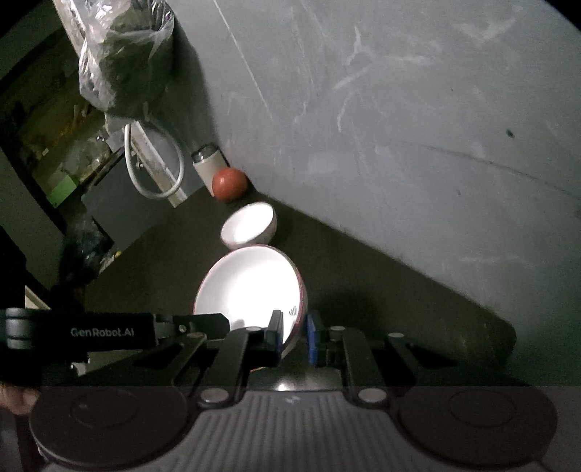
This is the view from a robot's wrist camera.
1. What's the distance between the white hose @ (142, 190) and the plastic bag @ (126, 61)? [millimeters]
459 millimeters
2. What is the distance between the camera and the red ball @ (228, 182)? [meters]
0.503 meters
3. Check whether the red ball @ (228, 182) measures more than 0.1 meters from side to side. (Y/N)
N
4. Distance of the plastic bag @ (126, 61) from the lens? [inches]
10.9 inches
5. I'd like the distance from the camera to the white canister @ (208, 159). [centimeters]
53.4 centimeters
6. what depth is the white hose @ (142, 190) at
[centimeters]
68.0 centimeters
